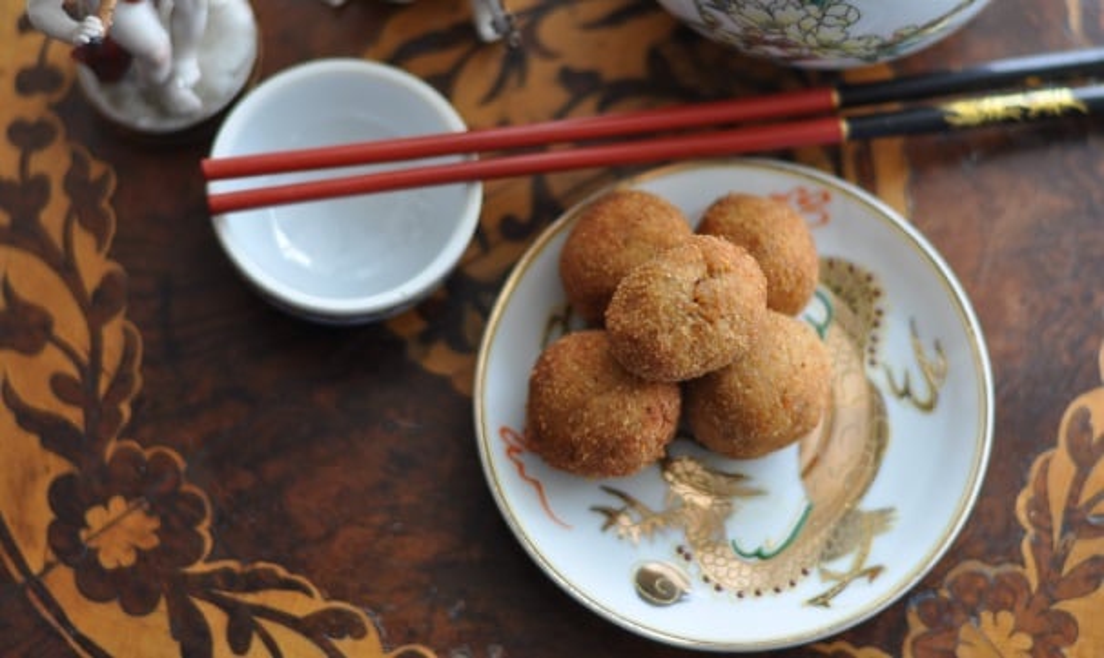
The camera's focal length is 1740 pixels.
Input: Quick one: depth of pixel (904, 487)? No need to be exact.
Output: Its depth is about 0.43 meters.
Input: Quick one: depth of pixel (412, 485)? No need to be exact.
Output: Its depth is about 0.43 meters.
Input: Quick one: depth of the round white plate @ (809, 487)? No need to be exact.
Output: Its depth is about 0.43 meters.
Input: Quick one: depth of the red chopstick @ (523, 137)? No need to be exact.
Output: Its depth is about 0.43 meters.
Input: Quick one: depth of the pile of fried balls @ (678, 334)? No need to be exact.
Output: Its depth is about 0.39 meters.
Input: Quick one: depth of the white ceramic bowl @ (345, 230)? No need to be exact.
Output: Its depth is about 0.45 meters.
